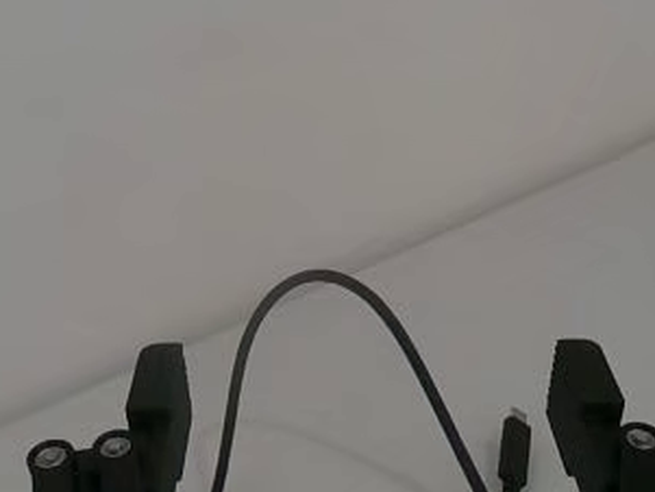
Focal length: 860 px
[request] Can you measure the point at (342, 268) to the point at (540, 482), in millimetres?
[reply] roughly 204 millimetres
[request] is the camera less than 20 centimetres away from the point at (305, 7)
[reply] no
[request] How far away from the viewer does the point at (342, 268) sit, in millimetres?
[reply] roughly 511 millimetres
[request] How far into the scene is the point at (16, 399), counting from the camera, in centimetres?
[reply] roughly 44.2 centimetres
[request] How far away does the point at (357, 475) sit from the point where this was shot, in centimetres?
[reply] roughly 37.7 centimetres
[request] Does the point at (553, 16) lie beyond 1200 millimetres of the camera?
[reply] no
